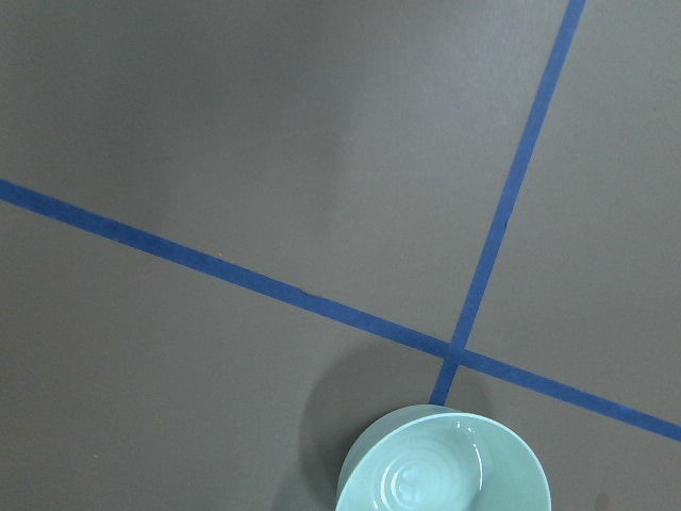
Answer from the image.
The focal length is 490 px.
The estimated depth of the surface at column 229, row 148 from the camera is 26.6cm.
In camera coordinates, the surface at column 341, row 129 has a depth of 27.5cm.
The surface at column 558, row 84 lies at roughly 29.5cm from the camera.
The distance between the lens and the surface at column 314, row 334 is 28.0cm.
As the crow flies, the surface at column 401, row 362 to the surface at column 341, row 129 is 13.9cm.
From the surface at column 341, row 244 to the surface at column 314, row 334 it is 5.4cm.
